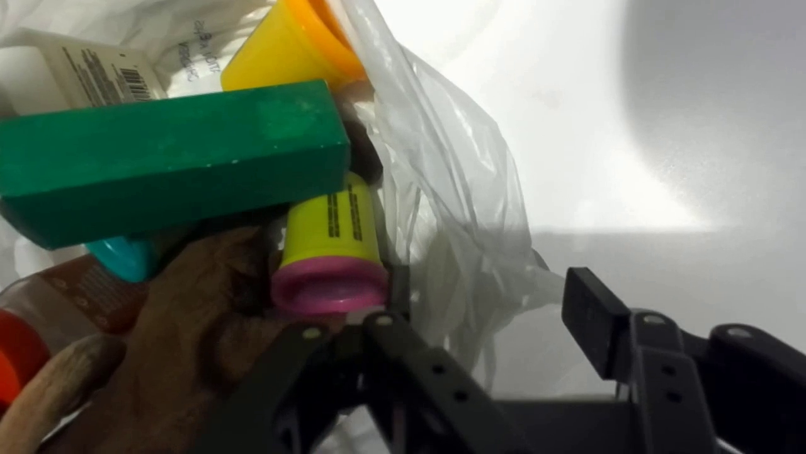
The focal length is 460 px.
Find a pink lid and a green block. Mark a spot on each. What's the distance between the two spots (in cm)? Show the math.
Pink lid: pixel (331, 284), depth ≈ 19.4 cm
Green block: pixel (124, 169), depth ≈ 15.0 cm
Gap across the image ≈ 7.4 cm
Depth gap = 19.4 - 15.0 = 4.4 cm
Distance = √(gap across the image² + depth gap²) = √(7.4² + 4.4²) = 8.6 cm
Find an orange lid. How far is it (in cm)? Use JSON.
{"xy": [23, 349], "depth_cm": 16.7}
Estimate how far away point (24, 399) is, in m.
0.156
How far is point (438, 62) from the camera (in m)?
0.218
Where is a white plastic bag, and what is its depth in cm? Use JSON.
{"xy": [457, 229], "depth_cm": 21.3}
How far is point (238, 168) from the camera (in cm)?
16.4
